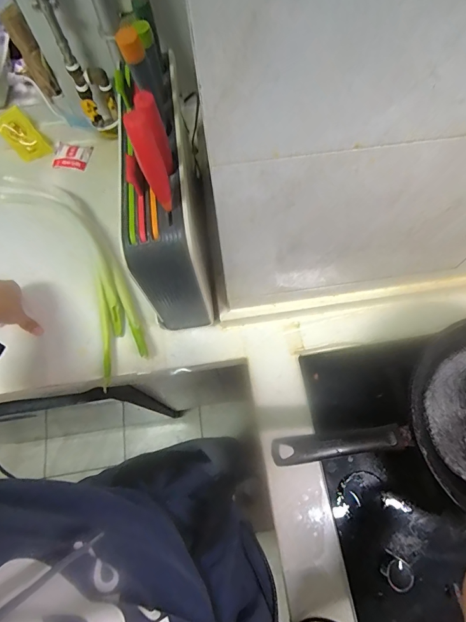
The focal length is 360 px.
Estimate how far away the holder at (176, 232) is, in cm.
56.3
